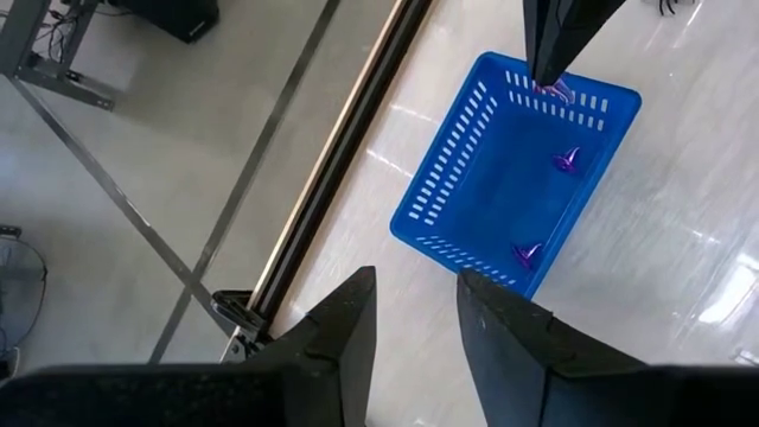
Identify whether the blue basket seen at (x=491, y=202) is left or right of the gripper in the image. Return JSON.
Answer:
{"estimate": "right"}
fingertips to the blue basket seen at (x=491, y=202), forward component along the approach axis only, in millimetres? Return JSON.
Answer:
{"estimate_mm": 206}
